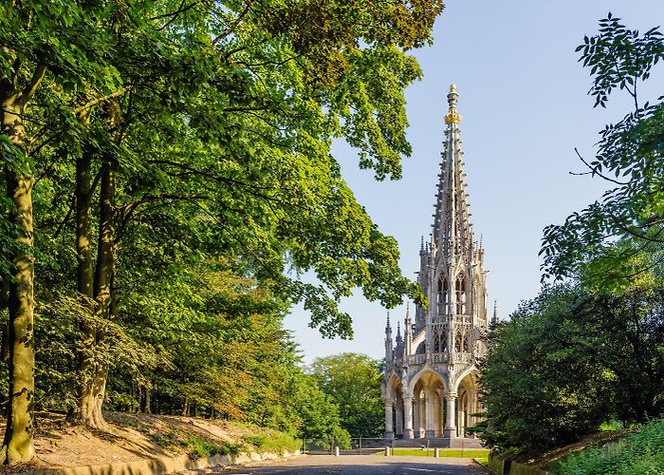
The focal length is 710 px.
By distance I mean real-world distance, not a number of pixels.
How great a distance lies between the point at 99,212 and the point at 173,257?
2.90 m

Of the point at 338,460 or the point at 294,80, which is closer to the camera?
the point at 294,80

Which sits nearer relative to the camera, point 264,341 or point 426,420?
point 264,341

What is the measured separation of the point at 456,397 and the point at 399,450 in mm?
16119

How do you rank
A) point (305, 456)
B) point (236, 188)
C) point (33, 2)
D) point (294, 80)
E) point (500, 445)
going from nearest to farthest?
point (33, 2), point (236, 188), point (294, 80), point (500, 445), point (305, 456)

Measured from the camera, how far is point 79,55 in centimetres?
801

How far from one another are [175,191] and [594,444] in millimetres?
10387

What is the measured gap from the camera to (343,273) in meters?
16.5

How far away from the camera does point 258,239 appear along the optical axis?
1656 cm

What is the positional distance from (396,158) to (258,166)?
5.82 m

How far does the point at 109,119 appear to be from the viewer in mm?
15977

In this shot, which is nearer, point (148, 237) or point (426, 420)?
point (148, 237)

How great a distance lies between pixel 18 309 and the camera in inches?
452

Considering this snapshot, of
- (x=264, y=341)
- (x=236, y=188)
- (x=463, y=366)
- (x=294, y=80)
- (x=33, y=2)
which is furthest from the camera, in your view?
(x=463, y=366)

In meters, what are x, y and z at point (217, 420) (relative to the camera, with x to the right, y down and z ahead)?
(-5.08, 8.12, 31.36)

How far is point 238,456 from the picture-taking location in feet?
84.0

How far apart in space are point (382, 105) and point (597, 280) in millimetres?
9865

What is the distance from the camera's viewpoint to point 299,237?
16.0 metres

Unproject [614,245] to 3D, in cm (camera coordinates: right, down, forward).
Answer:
(452, 13, 1130)

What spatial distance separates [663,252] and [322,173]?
7.36m

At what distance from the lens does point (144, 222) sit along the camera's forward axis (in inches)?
665

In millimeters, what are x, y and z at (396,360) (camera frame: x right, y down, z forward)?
(6556, 12577, 72188)

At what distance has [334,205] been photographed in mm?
15883
